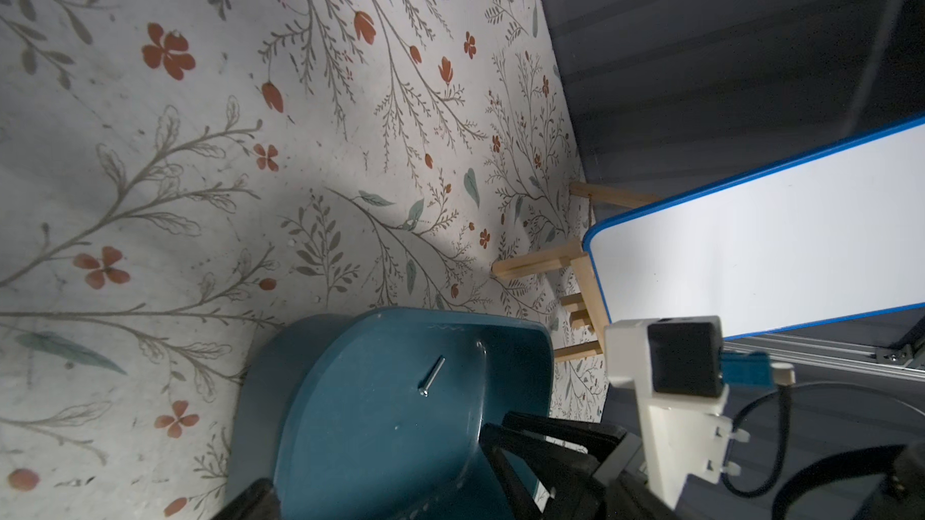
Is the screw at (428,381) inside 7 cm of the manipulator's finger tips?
no
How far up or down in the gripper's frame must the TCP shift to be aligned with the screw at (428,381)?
down by 8.3 cm
